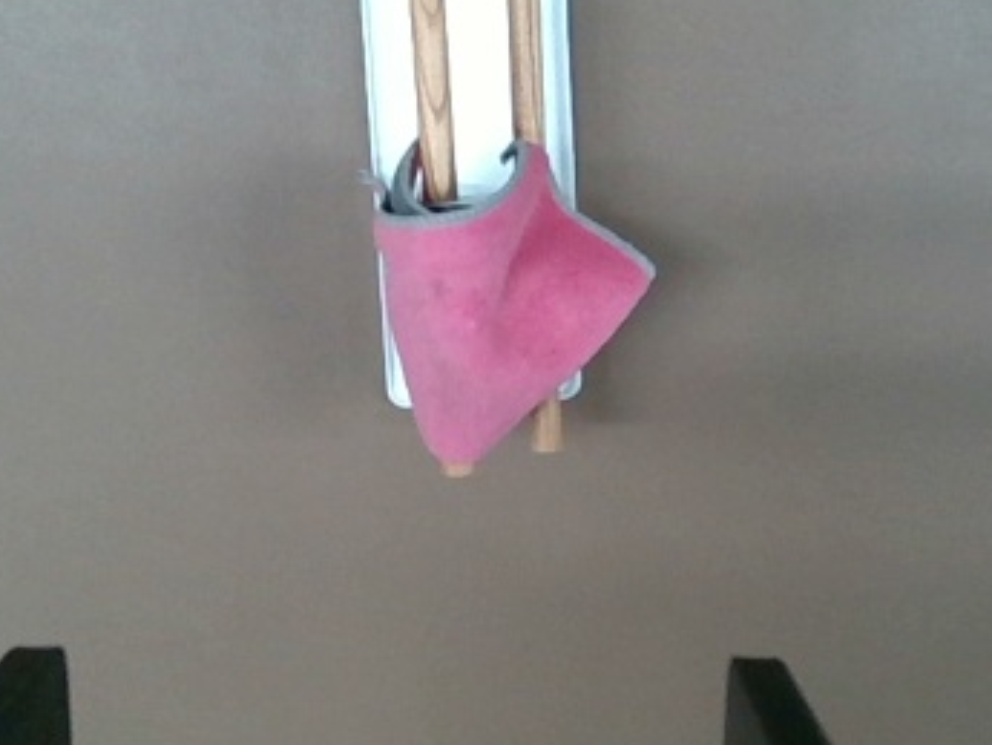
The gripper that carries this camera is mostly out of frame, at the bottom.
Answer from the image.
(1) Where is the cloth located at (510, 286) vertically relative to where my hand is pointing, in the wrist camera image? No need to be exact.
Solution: Jog 4 centimeters up.
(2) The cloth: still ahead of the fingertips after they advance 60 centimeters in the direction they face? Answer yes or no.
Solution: No.
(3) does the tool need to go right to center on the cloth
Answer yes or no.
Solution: Yes.
